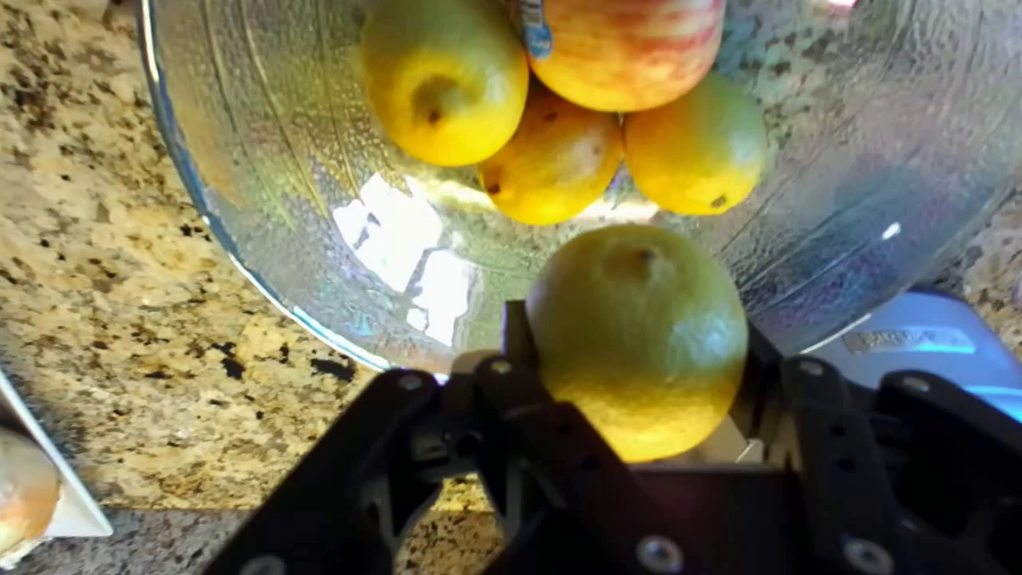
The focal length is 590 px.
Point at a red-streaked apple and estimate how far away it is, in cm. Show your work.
Position in the image: (627, 49)
Endpoints: (528, 56), (715, 56)
Span in pixels = 715 − 528 = 187 px
Actual span ≈ 6.3 cm
Depth = focal length × actual span ÷ span in pixels = 590 × 6.3 ÷ 187 = 19.9 cm
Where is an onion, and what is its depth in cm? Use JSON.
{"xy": [23, 483], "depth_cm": 36.1}
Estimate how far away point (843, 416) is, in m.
0.101
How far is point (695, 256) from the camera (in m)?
0.138
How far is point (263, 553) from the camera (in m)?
0.077
